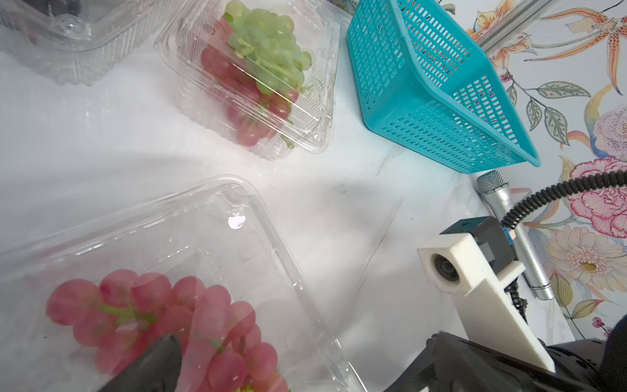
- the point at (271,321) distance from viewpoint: 19.0 centimetres
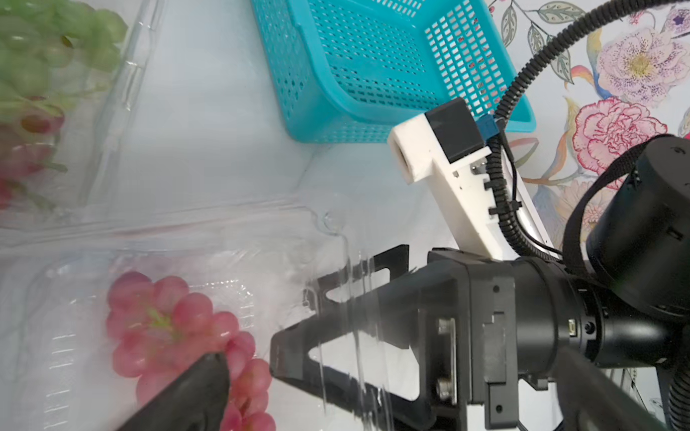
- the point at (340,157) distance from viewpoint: 33.5 centimetres
